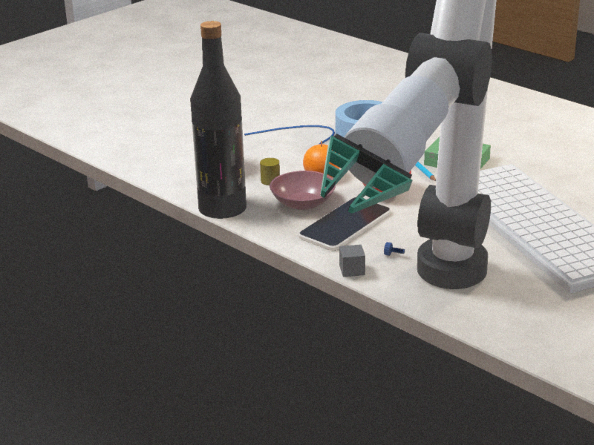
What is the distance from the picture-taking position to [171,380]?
2603 millimetres

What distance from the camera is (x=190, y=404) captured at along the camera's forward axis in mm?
2523

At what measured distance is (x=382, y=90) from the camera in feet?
7.280

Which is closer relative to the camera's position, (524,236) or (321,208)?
(524,236)

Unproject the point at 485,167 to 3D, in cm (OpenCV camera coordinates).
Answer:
(31.4, -9.1, 191.4)

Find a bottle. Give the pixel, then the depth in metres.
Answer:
(217, 133), 1.714 metres

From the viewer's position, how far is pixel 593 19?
446.3cm

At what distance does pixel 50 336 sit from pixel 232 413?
0.549m

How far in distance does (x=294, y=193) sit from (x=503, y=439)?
86.0 cm

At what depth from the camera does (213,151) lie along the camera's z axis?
172.9 cm

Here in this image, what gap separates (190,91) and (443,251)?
0.823 metres

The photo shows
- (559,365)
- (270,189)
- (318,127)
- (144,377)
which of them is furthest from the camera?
(144,377)

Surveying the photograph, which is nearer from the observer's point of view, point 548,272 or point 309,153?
point 548,272

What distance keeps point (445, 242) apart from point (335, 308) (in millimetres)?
1282

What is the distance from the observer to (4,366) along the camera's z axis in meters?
2.666

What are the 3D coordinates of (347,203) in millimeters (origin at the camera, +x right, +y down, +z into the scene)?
(78, -30, 1799)

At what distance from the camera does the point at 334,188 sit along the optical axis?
5.892ft

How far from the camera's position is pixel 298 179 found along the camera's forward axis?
185.2cm

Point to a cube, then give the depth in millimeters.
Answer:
[352, 260], 1614 millimeters
